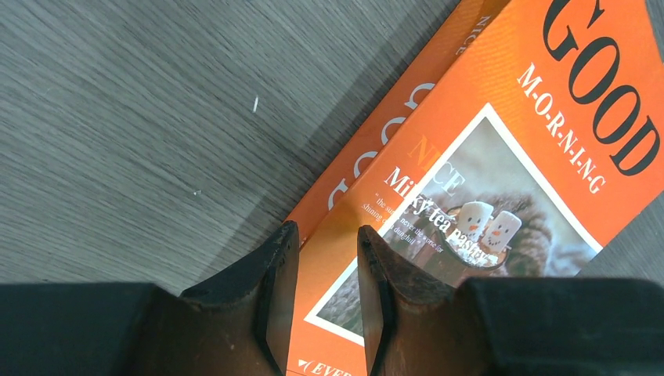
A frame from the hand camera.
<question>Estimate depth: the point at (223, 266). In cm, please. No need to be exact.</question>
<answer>The depth is 17 centimetres.</answer>
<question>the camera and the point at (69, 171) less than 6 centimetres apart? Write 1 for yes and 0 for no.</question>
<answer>0</answer>
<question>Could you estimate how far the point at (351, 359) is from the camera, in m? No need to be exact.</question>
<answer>Its depth is about 0.19 metres.</answer>
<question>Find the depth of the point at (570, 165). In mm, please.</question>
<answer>That's 186 millimetres.</answer>
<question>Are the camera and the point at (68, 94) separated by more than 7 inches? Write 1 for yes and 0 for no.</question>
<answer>0</answer>
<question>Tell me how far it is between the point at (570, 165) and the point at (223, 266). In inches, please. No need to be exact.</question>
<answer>That's roughly 8 inches.</answer>
